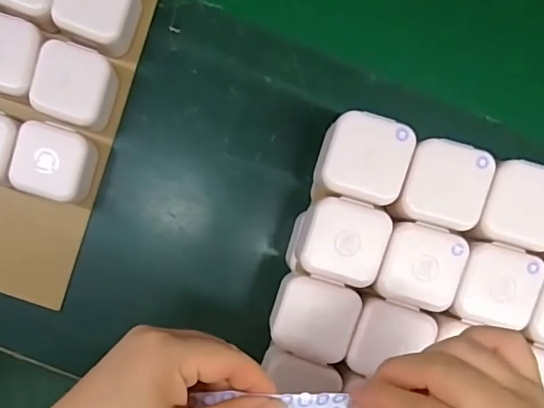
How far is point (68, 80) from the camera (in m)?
0.369
